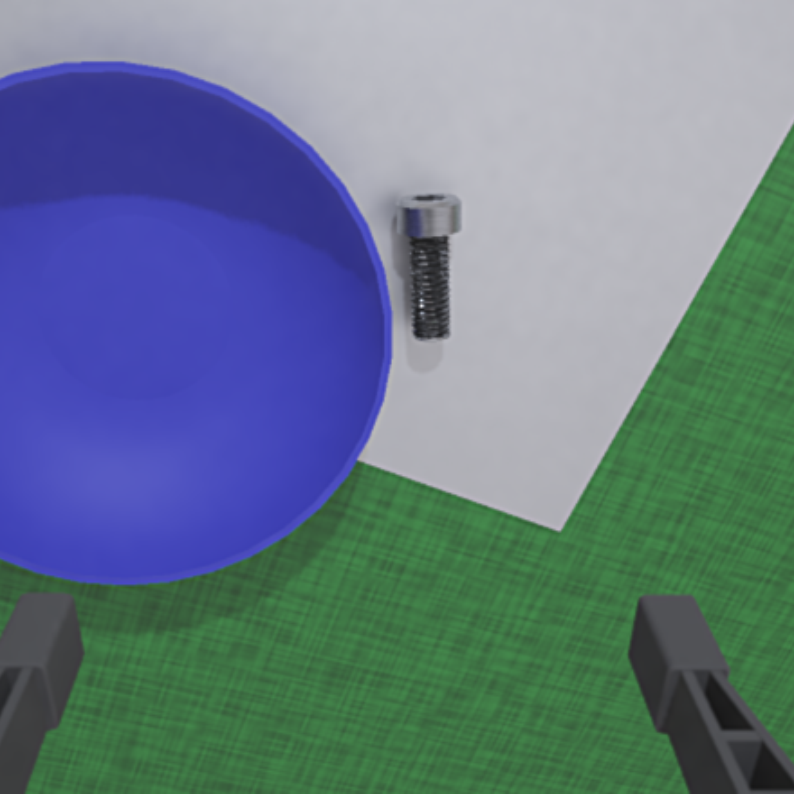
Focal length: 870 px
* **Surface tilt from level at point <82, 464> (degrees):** 37
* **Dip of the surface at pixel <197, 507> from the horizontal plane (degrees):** 50
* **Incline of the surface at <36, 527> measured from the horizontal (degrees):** 63
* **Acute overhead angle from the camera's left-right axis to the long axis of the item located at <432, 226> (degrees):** 88
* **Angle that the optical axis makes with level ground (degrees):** 65
